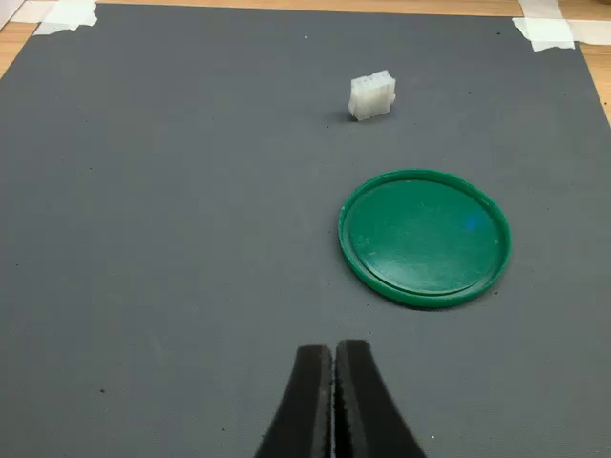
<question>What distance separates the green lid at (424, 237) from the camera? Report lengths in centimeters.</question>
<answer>29.3 centimeters from the camera.</answer>
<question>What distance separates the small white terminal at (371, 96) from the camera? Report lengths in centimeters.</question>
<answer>34.9 centimeters from the camera.</answer>
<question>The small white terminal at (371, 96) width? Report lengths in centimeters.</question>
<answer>Looks like 2.9 centimeters.</answer>
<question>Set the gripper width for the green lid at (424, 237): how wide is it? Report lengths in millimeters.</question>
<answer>I'd say 85 millimeters.</answer>
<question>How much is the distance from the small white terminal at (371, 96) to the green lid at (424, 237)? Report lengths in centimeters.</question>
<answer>It comes to 10.3 centimeters.</answer>
